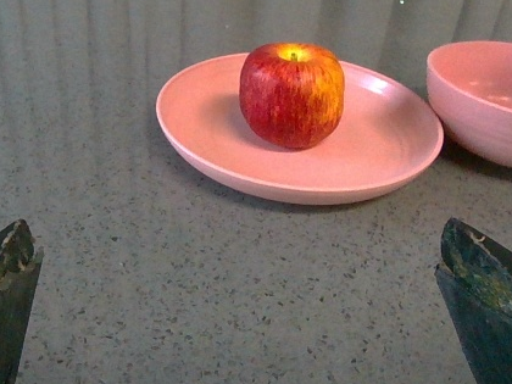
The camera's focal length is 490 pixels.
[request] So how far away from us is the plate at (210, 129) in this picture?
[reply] about 35cm
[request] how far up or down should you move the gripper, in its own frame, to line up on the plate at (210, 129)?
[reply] down 11cm
